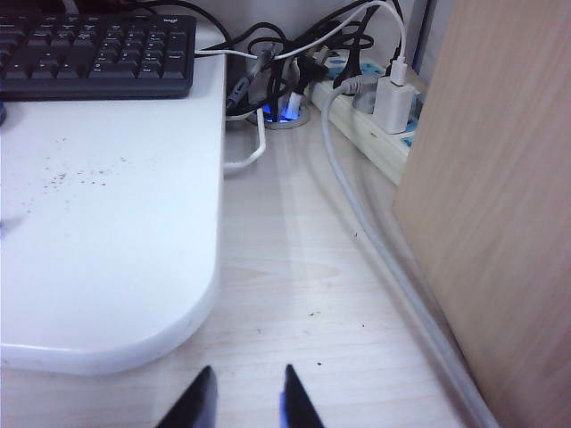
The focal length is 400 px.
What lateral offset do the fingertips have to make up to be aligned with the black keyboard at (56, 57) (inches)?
Left by 7.7 inches
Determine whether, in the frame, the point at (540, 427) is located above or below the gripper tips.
Below
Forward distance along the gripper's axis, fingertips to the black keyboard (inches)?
11.6 inches
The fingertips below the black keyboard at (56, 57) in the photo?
Yes
